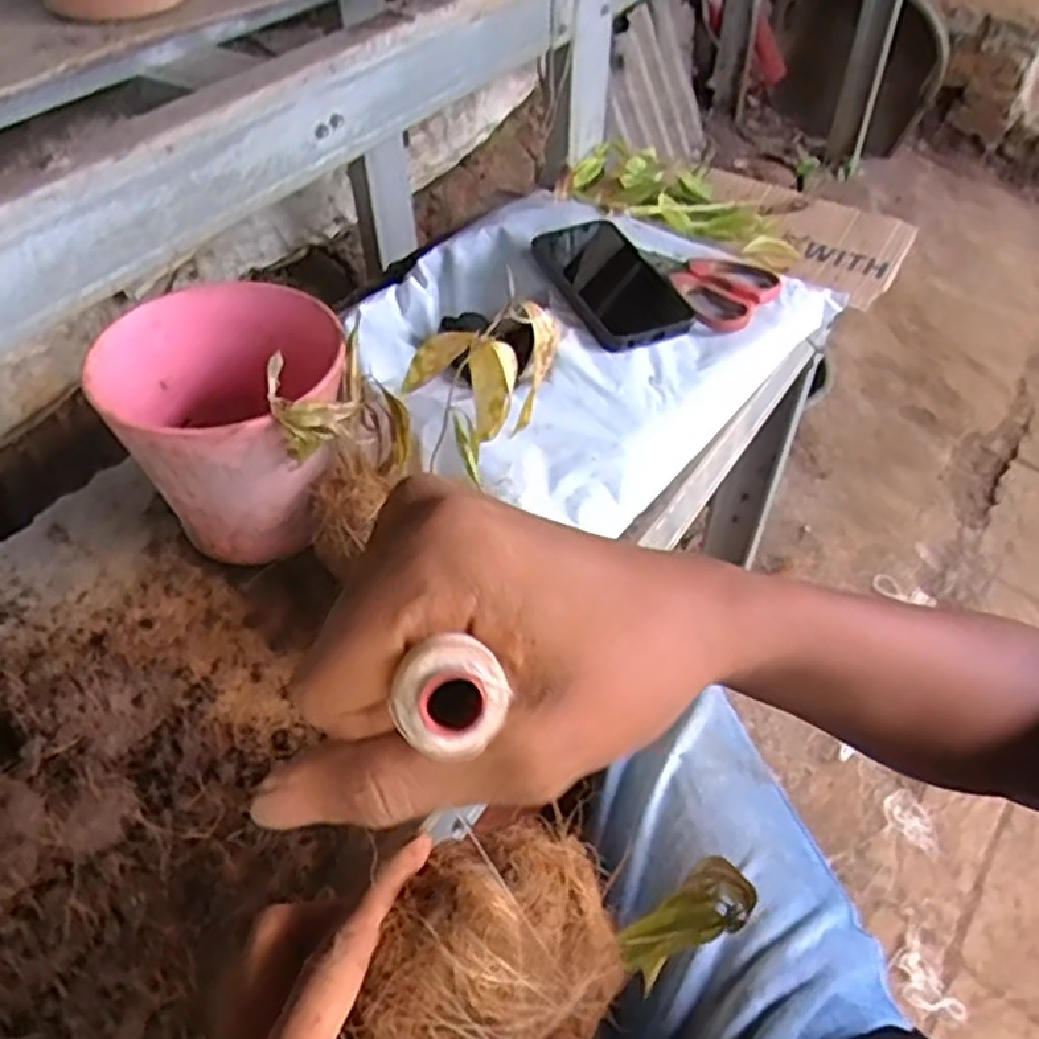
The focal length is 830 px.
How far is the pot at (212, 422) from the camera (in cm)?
55.5
